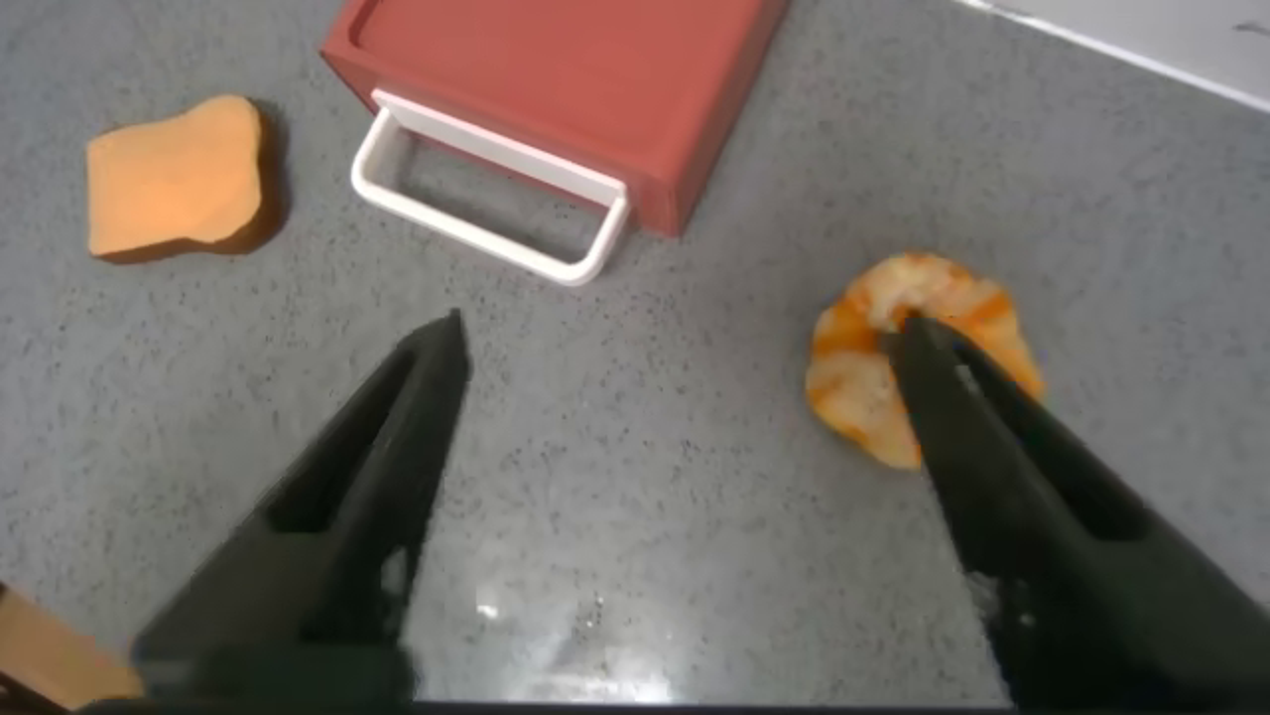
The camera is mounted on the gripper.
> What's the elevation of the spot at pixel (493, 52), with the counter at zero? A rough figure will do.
about 8 centimeters
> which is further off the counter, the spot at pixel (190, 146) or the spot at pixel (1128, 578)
the spot at pixel (1128, 578)
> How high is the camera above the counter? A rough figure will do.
about 35 centimeters
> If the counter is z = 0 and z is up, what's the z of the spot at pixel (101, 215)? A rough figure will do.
about 2 centimeters
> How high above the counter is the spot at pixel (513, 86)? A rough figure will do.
about 8 centimeters
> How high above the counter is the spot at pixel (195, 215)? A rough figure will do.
about 2 centimeters
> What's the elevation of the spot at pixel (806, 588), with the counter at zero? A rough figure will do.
about 0 centimeters
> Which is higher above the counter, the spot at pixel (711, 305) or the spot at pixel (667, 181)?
the spot at pixel (667, 181)
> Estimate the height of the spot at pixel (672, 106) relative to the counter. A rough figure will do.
about 8 centimeters
